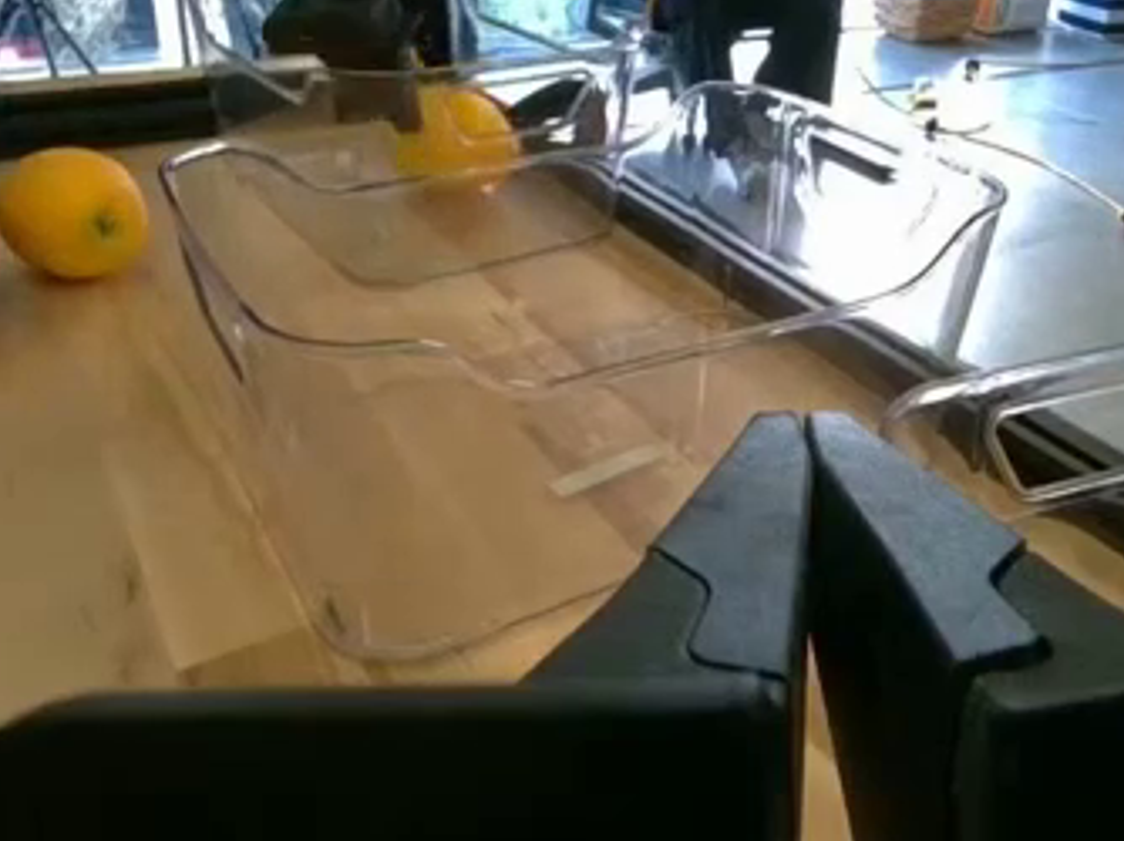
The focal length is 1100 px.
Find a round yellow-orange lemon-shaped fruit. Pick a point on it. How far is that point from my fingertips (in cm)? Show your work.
Where the fingertips would meet: pixel (816, 460), depth ~ 10.9 cm
Round yellow-orange lemon-shaped fruit: pixel (68, 206), depth ~ 48.0 cm
Ahead = object depth - fingertip depth = 48.0 - 10.9 = 37.1 cm
Right of the fingertips ~ -29.3 cm
Down from the fingertips ~ -4.8 cm
Distance = sqrt(ahead**2 + right**2 + down**2) = sqrt(37.1**2 + (-29.3)**2 + (-4.8)**2) = 47.5 cm
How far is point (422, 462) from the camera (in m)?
0.392
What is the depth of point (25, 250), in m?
0.484
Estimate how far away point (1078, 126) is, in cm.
419.3
